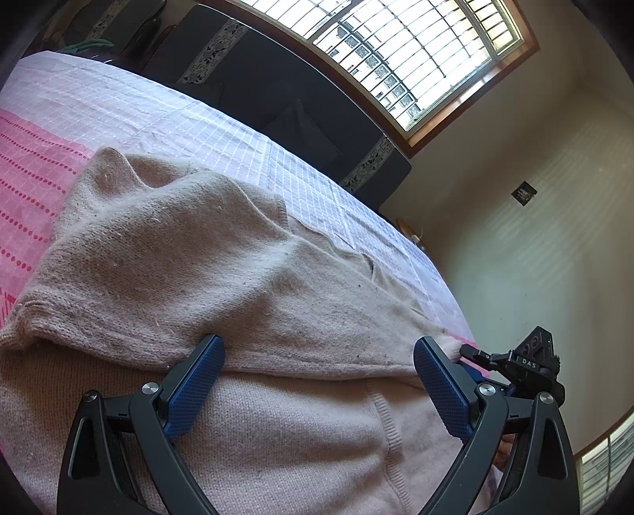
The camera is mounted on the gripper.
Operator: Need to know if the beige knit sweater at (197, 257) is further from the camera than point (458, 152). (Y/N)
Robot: N
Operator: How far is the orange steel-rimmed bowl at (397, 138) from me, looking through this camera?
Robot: This image doesn't seem to have an orange steel-rimmed bowl in it.
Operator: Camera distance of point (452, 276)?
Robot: 65.6 inches
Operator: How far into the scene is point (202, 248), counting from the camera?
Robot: 4.8 inches
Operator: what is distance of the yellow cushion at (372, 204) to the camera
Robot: I don't see the yellow cushion anywhere in the frame.
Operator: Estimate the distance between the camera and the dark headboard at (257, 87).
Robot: 33.4 inches
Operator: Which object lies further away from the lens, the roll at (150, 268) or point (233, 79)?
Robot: No roll in view, so I can't say.
